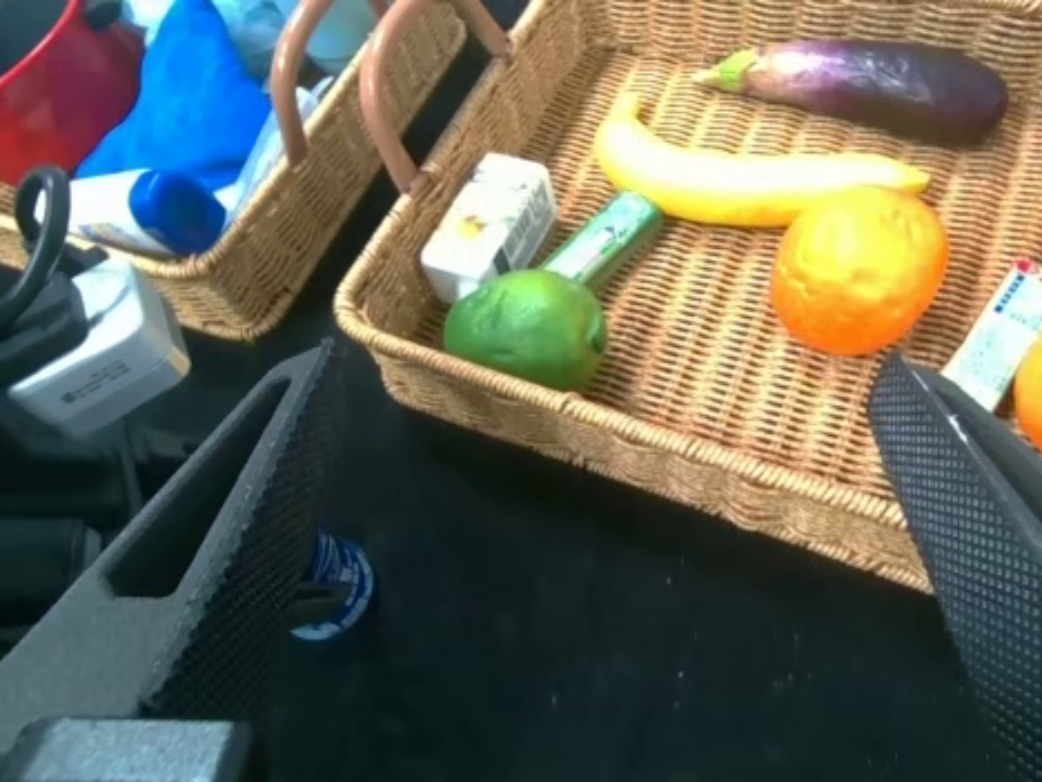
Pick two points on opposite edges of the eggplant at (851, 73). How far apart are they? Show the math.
True size ≈ 14.1 cm
Edges: (753, 49), (1003, 111)
Size in pixels = √((1003 − 753)² + (111 − 49)²) = 258 px
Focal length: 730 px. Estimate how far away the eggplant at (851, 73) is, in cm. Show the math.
Distance from the camera = focal length × true size / size in pixels = 730 × 14.1 / 258 = 39.9 cm
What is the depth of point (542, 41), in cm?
44.8
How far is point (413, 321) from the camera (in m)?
0.40
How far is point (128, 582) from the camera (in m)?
0.08
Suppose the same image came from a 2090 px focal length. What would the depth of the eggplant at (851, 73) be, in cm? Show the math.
Distance from the camera = focal length × true size / size in pixels = 2090 × 14.1 / 258 = 114.2 cm
